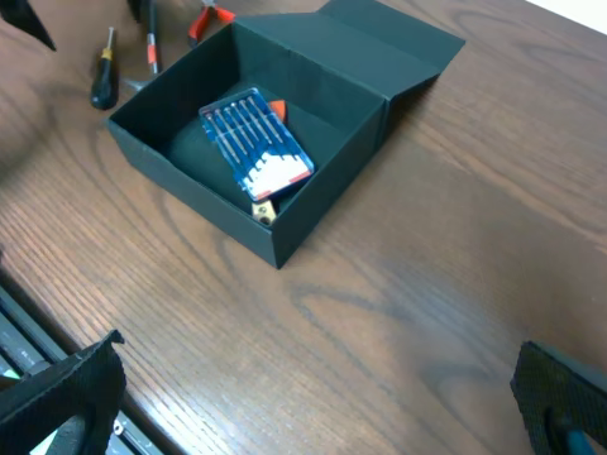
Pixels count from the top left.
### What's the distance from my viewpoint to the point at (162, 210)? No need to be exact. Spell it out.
Forty-two centimetres

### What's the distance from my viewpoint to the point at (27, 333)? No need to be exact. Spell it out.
Thirty-five centimetres

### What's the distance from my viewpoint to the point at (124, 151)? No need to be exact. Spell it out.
Forty-two centimetres

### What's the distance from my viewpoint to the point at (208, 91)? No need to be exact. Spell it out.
Forty-seven centimetres

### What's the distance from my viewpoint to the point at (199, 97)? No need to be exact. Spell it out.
Forty-six centimetres

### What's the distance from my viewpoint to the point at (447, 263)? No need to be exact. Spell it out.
Forty centimetres

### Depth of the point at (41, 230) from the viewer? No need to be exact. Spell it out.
Forty-one centimetres

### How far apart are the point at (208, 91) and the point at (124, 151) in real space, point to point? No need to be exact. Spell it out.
Twelve centimetres

